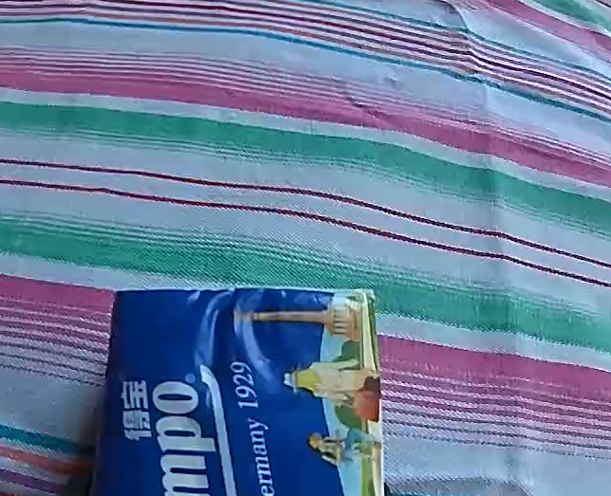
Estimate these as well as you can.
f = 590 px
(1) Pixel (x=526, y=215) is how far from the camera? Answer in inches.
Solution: 6.8 inches
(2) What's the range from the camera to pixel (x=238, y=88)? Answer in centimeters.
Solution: 18.3 centimeters
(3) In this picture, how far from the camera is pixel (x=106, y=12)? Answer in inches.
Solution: 7.9 inches
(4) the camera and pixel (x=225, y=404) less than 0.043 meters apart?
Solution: no
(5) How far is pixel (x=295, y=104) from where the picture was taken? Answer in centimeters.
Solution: 18.3 centimeters
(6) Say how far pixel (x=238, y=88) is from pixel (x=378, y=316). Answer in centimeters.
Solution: 8.7 centimeters
